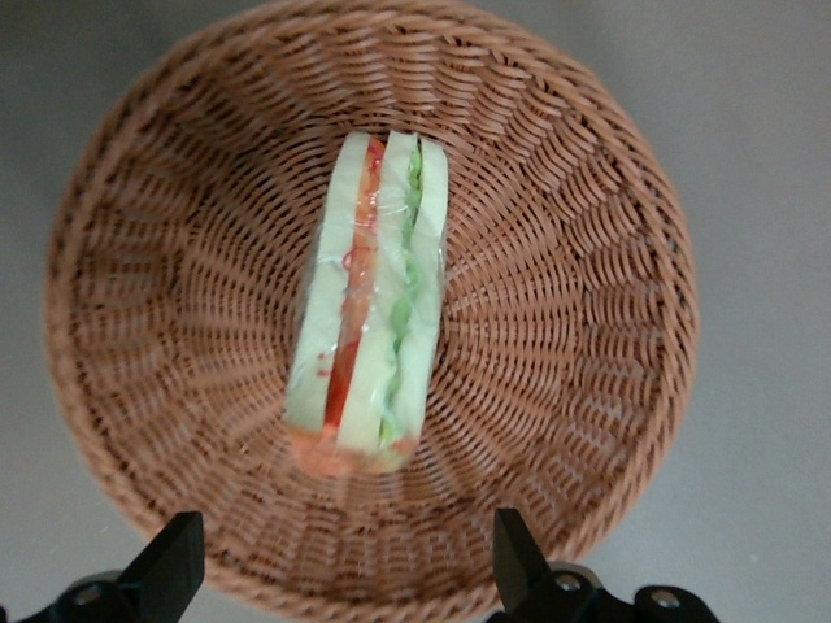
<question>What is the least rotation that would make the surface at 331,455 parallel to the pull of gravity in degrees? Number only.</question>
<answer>61</answer>
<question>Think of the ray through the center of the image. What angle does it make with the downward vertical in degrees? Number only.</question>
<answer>9</answer>
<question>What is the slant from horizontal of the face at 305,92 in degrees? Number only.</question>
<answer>59</answer>
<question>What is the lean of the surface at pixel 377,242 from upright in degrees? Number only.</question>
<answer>58</answer>
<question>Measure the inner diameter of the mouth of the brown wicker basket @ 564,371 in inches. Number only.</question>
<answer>10.7</answer>
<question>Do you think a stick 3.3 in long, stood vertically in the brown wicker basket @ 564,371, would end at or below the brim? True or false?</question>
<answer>false</answer>
